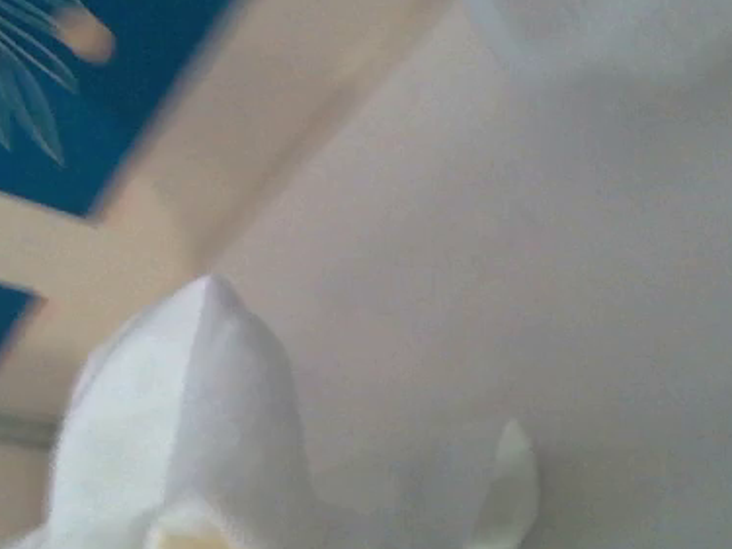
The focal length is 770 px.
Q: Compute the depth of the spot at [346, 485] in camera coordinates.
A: 52.3 cm
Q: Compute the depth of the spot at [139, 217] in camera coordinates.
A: 72.4 cm
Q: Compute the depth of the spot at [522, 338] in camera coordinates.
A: 44.6 cm
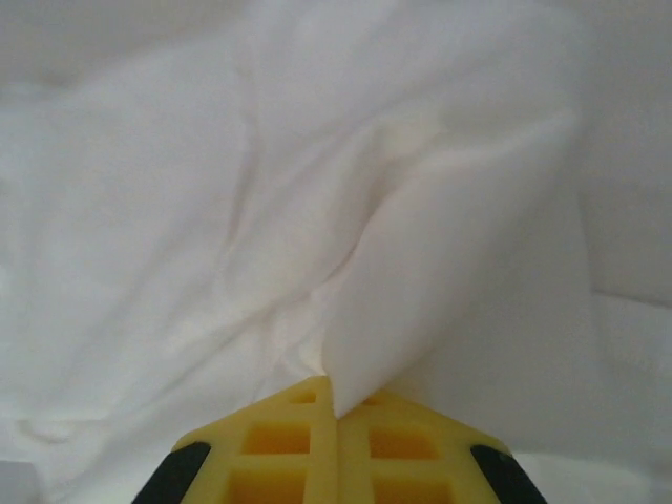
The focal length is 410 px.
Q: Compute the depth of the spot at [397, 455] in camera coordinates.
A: 7.4 cm
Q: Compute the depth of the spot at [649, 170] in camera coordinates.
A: 12.7 cm
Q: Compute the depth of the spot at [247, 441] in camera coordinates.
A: 6.8 cm
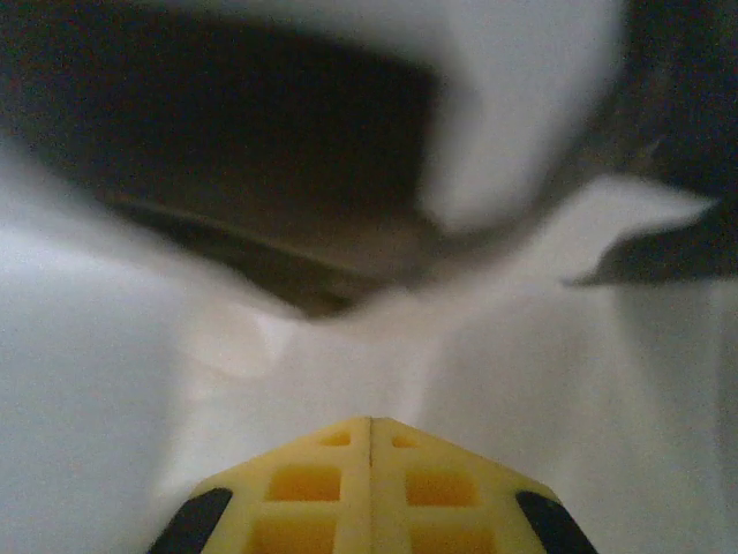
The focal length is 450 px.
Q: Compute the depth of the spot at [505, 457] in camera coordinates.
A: 11.4 cm
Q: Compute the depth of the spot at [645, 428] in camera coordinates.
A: 10.4 cm
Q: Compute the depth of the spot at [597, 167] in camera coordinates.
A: 12.4 cm
